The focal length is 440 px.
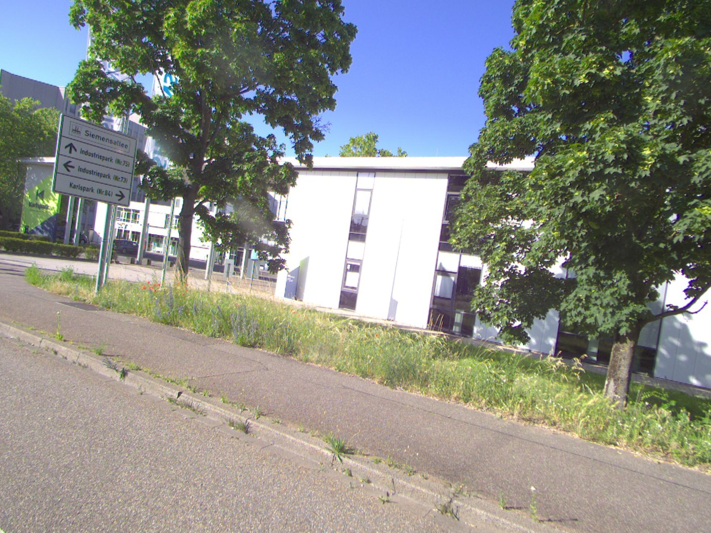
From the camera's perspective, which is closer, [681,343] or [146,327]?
[146,327]

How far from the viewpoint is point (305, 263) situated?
26.4 metres

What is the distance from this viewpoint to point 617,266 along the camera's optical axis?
256 inches

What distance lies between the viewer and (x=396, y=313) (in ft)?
75.6

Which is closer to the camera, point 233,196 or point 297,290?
point 233,196

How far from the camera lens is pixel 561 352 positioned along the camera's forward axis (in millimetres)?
19356

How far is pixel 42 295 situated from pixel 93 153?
3.66m

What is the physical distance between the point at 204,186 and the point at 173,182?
0.96m

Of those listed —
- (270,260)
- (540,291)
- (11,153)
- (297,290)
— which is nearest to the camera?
(540,291)

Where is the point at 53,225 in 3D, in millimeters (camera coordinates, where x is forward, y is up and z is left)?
(44643, 4018, 30849)

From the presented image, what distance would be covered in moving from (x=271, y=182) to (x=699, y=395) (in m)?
15.2

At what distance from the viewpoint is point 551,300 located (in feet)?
29.6

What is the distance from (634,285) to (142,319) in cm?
941

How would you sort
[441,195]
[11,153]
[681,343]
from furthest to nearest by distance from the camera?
[11,153] > [441,195] > [681,343]

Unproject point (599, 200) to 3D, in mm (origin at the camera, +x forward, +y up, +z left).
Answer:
(4936, 711, -2715)

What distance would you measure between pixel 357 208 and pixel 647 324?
59.5ft

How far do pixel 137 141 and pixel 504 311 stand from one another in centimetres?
1018

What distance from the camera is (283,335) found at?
7.98 metres

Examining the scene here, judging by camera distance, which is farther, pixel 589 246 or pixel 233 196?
pixel 233 196

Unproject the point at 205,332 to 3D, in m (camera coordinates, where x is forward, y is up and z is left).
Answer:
(8.43, -1.23, 2.90)

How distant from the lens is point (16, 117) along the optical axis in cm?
4439

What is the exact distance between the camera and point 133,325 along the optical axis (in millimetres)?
8414

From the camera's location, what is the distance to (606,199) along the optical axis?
500 centimetres
